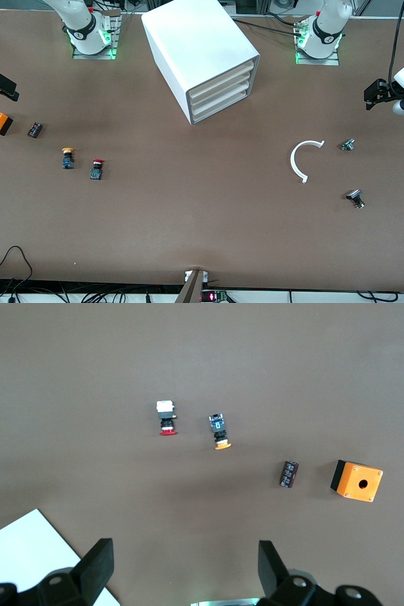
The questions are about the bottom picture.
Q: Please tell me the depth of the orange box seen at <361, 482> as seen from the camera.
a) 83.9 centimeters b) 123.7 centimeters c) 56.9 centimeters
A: c) 56.9 centimeters
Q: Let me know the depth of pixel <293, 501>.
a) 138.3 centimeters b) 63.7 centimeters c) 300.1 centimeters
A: b) 63.7 centimeters
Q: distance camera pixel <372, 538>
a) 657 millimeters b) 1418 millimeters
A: a) 657 millimeters
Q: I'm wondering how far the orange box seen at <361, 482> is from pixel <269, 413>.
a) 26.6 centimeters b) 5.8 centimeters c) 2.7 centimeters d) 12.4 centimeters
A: a) 26.6 centimeters
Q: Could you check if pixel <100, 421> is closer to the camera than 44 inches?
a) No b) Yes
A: b) Yes
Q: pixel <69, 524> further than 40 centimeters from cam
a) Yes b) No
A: a) Yes
